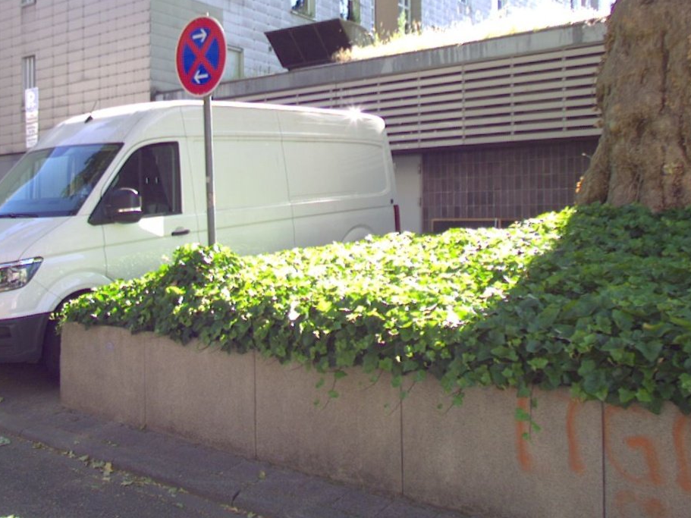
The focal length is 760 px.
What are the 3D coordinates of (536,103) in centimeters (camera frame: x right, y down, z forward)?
(327, -264, 1360)

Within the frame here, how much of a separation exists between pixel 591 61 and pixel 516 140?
1.62 metres

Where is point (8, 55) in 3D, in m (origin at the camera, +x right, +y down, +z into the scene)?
(-9.25, -5.43, 19.49)

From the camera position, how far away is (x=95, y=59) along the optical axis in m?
17.5

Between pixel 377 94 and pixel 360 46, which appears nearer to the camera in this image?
pixel 377 94

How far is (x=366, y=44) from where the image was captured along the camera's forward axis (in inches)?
619

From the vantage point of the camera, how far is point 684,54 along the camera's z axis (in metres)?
6.68

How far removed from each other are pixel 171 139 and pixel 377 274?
9.76 ft

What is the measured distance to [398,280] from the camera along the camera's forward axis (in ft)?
17.0

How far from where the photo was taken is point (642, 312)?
3732 millimetres

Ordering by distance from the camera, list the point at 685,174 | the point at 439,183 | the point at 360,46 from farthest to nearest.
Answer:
the point at 360,46 → the point at 439,183 → the point at 685,174

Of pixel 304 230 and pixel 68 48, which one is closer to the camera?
pixel 304 230

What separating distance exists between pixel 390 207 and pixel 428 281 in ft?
19.9

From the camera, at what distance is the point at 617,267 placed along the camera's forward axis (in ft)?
15.8

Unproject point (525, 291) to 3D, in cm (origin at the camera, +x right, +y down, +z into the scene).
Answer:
(100, 17, 453)

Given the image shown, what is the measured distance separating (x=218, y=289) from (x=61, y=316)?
1.75m

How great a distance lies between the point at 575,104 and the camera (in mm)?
11942

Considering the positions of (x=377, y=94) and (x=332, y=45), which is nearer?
(x=377, y=94)

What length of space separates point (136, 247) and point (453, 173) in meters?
8.26

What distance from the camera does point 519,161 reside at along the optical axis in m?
13.3

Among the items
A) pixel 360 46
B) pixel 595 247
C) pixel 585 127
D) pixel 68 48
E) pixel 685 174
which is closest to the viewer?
pixel 595 247

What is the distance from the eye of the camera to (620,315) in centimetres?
369

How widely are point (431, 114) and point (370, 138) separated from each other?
10.4 ft
